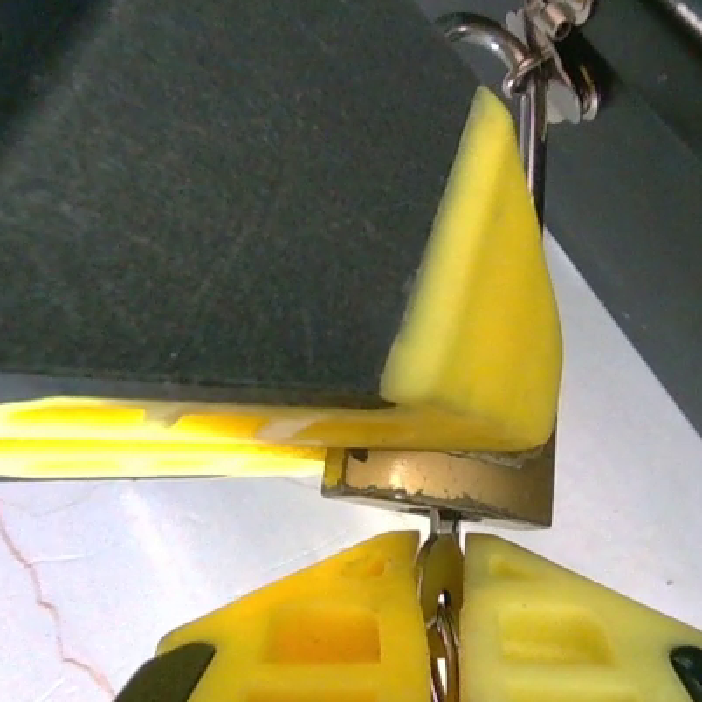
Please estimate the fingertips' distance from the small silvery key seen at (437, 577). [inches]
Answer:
0.6 in
